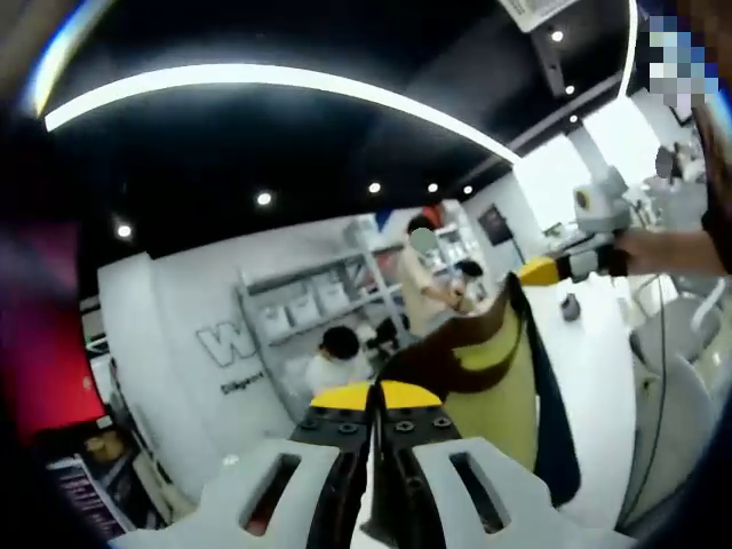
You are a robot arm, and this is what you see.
point (269, 278) distance from point (566, 167) (m): 5.5
Distance (point (396, 295), point (562, 141)) (m): 4.6
deeper of point (269, 278) and point (566, 167): point (566, 167)
camera-to-point (396, 295) distance (m): 3.5
depth to point (468, 178) (m): 4.5
straight-line distance point (326, 275) to point (460, 212) (m): 3.3
point (326, 275) depth from viewpoint (m): 3.3
point (562, 141) camera distance (m): 3.3
